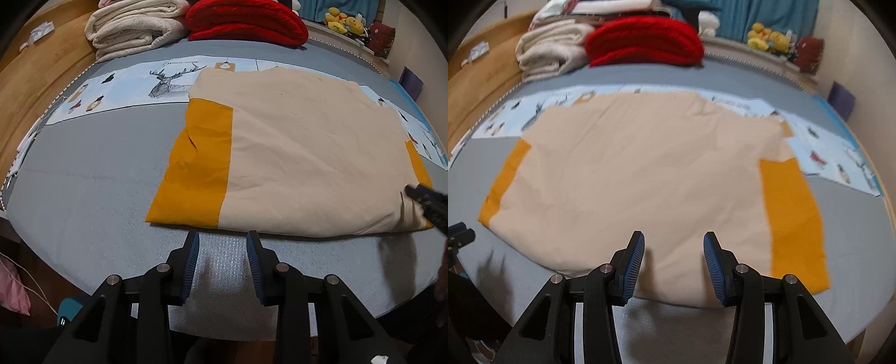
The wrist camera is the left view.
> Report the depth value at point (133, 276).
Its depth is about 16.7 centimeters.
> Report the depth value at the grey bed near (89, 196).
Its depth is about 21.7 centimeters.
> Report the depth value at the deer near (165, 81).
Its depth is about 36.3 centimeters.
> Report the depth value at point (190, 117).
Its depth is about 22.6 centimeters.
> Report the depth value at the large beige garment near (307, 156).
Its depth is about 18.8 centimeters.
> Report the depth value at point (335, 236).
Its depth is about 17.6 centimeters.
